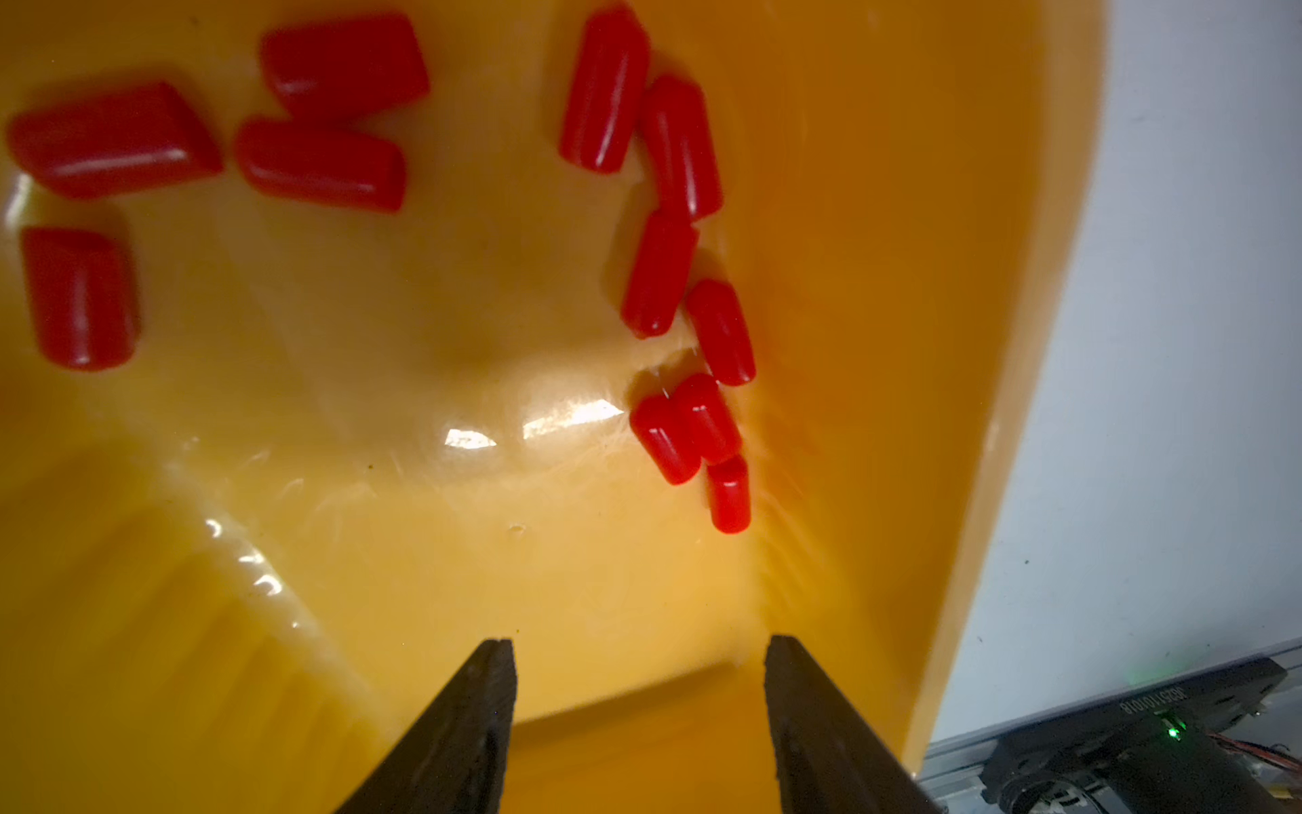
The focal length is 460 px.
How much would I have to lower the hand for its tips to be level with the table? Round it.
5 cm
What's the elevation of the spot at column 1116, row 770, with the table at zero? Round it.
2 cm
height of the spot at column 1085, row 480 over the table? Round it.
0 cm
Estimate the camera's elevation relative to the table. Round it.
10 cm
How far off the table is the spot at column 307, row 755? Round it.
2 cm
